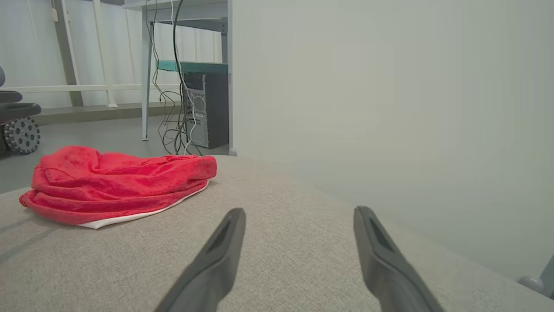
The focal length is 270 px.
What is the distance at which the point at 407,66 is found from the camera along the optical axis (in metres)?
0.564

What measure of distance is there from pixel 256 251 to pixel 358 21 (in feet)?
1.877

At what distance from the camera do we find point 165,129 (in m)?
2.317

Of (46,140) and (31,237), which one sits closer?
(31,237)

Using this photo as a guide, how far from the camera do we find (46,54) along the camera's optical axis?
218.2cm

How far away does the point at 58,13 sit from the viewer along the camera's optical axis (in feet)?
6.996

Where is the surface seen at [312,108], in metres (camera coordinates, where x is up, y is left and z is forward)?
(0.130, -0.099, 0.760)

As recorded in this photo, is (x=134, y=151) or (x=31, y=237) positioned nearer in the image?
(x=31, y=237)

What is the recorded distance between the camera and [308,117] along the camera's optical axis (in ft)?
2.551

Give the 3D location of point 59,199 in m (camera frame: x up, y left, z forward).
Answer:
(-0.048, 0.239, 0.304)

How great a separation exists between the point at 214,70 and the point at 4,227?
1555 mm

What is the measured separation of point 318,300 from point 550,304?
0.244 meters

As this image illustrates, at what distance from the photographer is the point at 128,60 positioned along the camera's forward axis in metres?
2.566

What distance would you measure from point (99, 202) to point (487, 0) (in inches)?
25.69

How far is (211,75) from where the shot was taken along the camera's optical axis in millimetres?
1755

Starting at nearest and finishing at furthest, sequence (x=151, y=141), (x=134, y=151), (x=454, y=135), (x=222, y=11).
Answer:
(x=454, y=135)
(x=222, y=11)
(x=134, y=151)
(x=151, y=141)

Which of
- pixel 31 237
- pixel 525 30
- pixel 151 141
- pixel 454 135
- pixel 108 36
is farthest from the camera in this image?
pixel 108 36

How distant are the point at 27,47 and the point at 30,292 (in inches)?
102.93

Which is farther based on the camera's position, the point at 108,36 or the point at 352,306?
the point at 108,36

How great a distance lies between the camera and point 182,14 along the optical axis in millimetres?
1249

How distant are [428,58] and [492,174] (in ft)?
0.842

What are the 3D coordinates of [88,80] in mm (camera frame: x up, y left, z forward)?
(617, 1547, 2393)

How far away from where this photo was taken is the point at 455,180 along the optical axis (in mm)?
521
